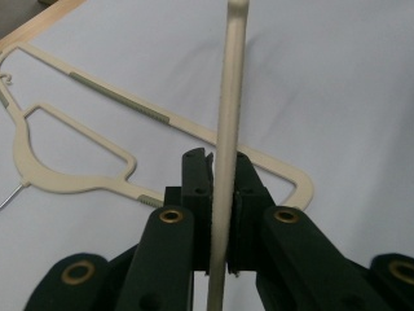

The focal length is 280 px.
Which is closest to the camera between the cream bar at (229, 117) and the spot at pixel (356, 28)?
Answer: the cream bar at (229, 117)
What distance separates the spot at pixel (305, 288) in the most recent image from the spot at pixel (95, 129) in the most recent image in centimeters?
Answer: 25.5 cm
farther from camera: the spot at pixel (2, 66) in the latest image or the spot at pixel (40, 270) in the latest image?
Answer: the spot at pixel (2, 66) in the latest image
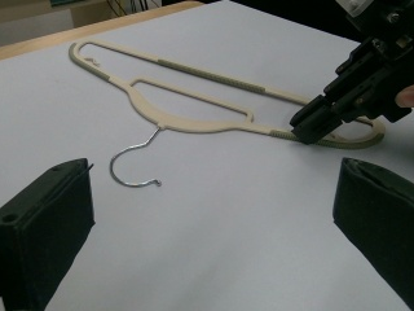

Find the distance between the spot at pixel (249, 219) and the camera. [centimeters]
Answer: 21.5 cm
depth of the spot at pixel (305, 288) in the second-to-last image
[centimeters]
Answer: 5.3 cm
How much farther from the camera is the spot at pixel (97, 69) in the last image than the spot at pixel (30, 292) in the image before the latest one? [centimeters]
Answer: 16.0 cm
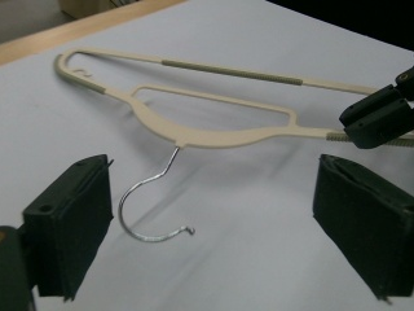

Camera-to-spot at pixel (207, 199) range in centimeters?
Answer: 21.9 cm
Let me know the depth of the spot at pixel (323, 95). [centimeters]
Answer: 33.2 cm
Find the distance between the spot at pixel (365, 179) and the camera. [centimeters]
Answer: 8.2 cm
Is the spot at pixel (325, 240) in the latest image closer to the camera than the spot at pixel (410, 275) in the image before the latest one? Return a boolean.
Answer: false
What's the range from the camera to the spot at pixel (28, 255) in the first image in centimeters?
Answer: 20.2 cm
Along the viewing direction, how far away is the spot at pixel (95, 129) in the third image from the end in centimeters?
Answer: 26.7 cm
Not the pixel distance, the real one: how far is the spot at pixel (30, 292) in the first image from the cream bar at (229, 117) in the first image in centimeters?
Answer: 20.7 cm
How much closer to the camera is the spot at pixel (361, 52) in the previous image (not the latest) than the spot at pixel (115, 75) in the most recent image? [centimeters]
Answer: 5.8 cm
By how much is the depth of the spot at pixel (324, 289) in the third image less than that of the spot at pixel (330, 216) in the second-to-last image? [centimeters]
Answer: 4.1 cm
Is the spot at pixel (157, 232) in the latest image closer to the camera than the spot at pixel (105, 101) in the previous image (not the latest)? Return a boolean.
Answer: true
